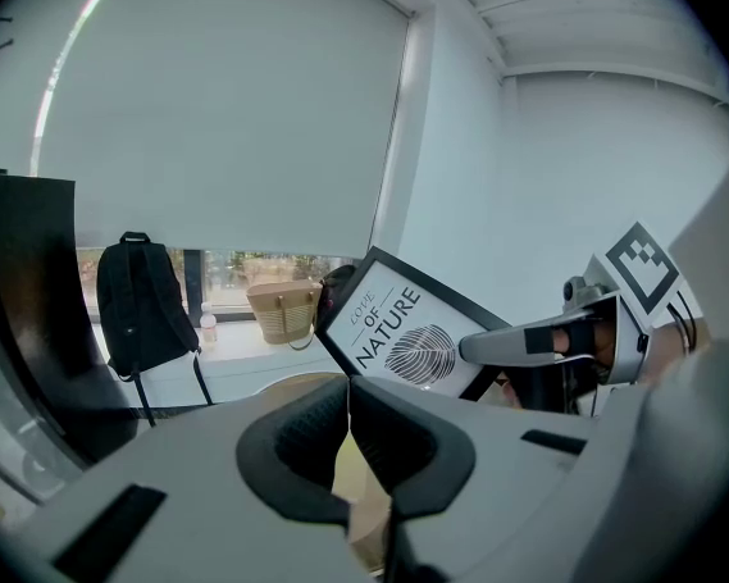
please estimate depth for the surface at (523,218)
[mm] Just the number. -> 1342
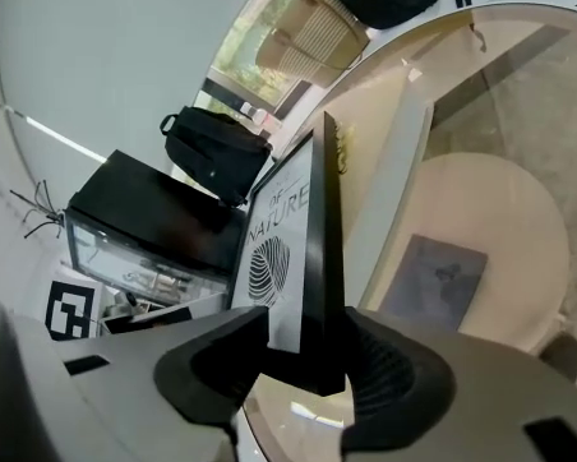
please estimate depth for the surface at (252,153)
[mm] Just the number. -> 792
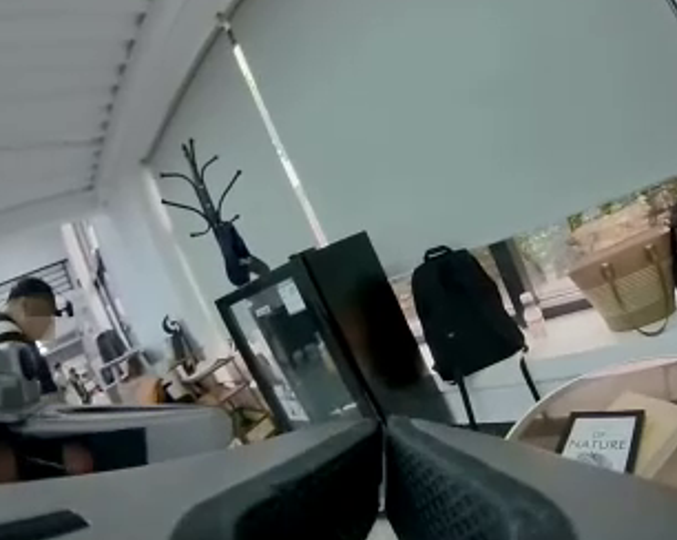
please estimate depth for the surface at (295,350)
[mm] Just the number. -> 1177
